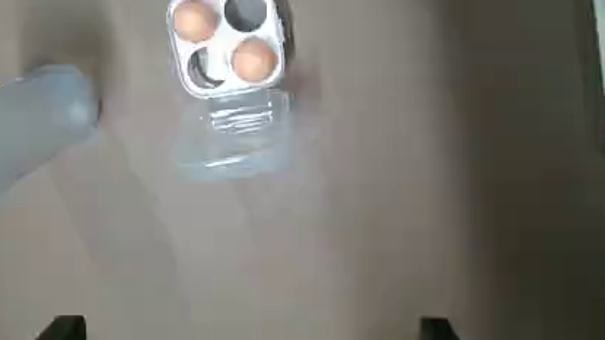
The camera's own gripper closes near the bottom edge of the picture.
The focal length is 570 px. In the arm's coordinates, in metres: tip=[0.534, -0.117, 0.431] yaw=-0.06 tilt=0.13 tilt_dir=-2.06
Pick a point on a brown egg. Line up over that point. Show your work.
Brown egg: pixel (252, 57)
Going straight down, the gripper lands at: (309, 87)
Offset right in the image ≈ -0.051 m
Offset up in the image ≈ 0.034 m
Image right, in the arm's axes = (cos(yaw), sin(yaw)) = (cos(-0.06), sin(-0.06)) = (0.998, -0.060)
Image up, in the arm's axes = (-sin(yaw), cos(yaw)) = (0.060, 0.998)
Move = offset right · image right + offset up · image up = -0.051 · (0.998, -0.060) + 0.034 · (0.060, 0.998) = (-0.049, 0.037) m
Target = tip + move = (0.534, -0.117) + (-0.049, 0.037) = (0.485, -0.080) m
Length of the move = √((-0.049)² + 0.037²) = 0.061 m
Lined up before moving (within 0.02 m)? 0.061 ≥ 0.02, so no
